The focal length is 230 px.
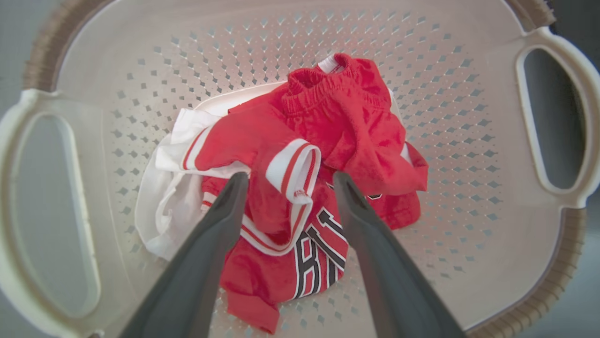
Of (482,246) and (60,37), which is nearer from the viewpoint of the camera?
(60,37)

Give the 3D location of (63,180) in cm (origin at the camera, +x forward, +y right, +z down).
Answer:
(10.8, -11.7, 1.0)

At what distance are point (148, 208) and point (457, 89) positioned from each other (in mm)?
261

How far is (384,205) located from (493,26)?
17.8 centimetres

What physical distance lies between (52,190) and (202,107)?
145 millimetres

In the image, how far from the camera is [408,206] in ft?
0.80

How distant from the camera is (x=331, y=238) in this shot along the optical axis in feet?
0.60

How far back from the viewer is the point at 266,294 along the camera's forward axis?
15.7 centimetres

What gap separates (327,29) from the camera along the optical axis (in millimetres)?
182

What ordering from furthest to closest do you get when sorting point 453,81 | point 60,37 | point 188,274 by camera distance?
point 453,81
point 60,37
point 188,274

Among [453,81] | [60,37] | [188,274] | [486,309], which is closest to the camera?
[188,274]

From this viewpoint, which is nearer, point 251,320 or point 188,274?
point 188,274

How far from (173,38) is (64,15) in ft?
0.18

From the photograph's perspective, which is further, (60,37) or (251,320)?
(251,320)

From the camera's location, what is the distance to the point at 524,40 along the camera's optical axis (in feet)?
0.46

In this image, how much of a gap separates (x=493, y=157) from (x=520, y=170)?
0.02m

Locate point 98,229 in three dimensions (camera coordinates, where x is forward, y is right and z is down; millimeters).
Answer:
(123, -112, 38)

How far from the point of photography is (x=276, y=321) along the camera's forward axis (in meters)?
0.15

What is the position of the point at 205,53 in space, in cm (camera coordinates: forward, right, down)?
(16.9, -7.0, -8.1)

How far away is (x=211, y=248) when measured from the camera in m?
0.07

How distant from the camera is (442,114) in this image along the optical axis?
214 mm

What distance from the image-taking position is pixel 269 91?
0.797 ft

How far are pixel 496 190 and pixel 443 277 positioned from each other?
0.264 ft
